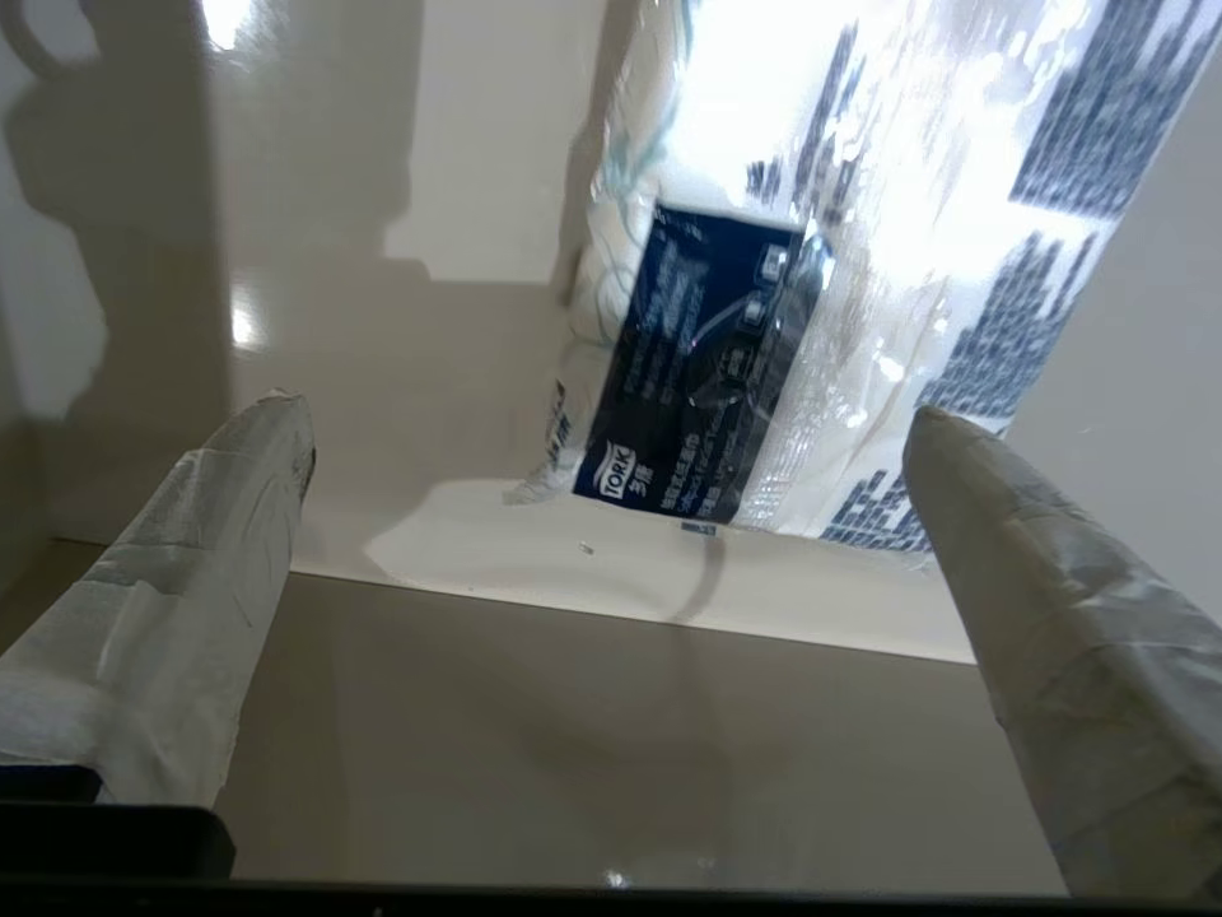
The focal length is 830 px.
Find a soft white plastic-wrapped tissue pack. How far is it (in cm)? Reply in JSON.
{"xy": [876, 154], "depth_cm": 16.1}
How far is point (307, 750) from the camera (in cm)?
21.1
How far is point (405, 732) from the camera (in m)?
0.22
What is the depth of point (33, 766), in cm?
7.0
